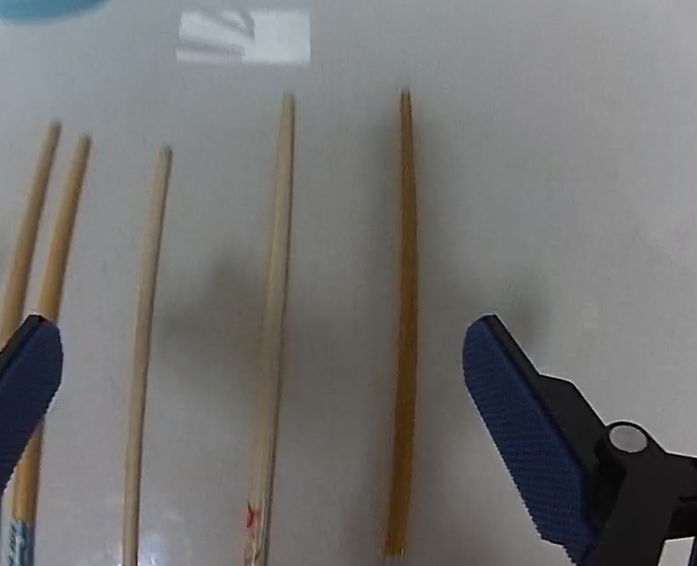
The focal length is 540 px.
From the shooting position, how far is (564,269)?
0.714 ft

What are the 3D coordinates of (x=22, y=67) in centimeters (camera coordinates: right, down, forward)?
(-16.1, -10.3, 21.9)

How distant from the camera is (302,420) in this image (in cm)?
19.3

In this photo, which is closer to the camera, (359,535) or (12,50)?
(359,535)

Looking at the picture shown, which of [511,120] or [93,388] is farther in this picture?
[511,120]

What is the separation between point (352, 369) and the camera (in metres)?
0.20

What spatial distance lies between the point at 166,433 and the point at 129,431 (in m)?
0.01

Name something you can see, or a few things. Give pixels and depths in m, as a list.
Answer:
- table [606, 222]: 0.225 m

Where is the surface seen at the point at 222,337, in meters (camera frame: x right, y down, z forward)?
(-0.046, 0.021, 0.198)

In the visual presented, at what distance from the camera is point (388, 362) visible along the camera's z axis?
0.20 meters

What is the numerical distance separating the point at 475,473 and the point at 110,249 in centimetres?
16.6

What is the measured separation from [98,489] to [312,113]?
0.18 m

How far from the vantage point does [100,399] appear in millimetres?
187

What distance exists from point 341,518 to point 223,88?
185 mm

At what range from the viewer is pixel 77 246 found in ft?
0.66

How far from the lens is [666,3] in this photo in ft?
0.88

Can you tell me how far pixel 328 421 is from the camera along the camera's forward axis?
7.64 inches

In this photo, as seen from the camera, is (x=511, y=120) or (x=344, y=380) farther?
(x=511, y=120)
